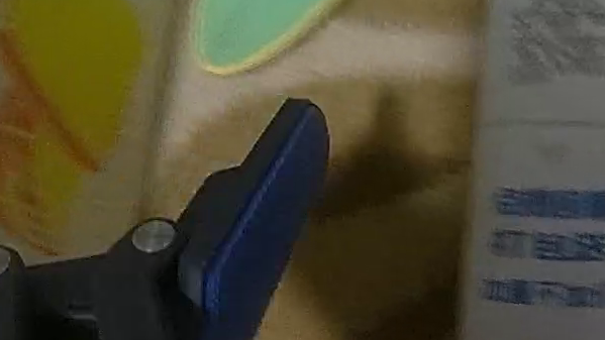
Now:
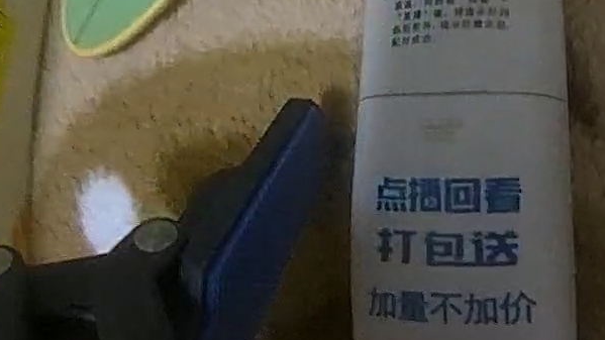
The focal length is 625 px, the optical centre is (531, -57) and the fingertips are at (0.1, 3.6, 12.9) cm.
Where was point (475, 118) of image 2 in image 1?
[578, 144]
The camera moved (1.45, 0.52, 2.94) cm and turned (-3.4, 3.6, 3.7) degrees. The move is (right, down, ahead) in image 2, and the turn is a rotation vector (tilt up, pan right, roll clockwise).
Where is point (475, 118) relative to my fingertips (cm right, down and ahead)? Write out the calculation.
Same point in image 1: (578, 144)
Lens distortion: small
Without the rotation = (578, 144) rotated by (3.4, -3.6, -3.7) degrees = (550, 101)
Parallax in x = 550 − 475 = 75 px
Pixels from centre = 550 − 531 = 19 px
Depth = (focal length × move right − pixels from centre × move ahead) / parallax = (625 × 1.45 − 19 × 2.94) / 75 = (906.25 − 55.86) / 75 = 850.39 / 75 = 11.3 cm
Right of the camera ≈ -1.1 cm
Down from the camera ≈ 3.3 cm
Offset = (right, down, depth) − fingertips = (-1.1, 3.3, 11.3) − (0.1, 3.6, 12.9) = (-1.2, -0.3, -1.6) cm
Between the fingers? yes
